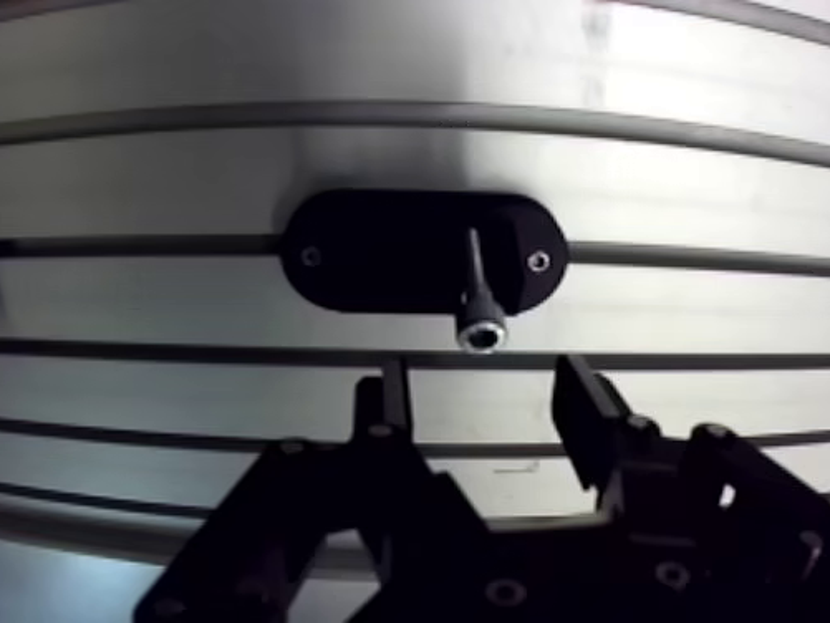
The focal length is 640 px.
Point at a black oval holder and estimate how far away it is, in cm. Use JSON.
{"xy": [368, 251], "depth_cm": 22.4}
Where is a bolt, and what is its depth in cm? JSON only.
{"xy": [479, 312], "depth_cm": 19.2}
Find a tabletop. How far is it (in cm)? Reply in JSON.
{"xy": [169, 181], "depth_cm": 22.5}
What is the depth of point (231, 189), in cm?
22.6
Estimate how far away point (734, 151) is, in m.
0.211
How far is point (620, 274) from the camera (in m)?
0.237
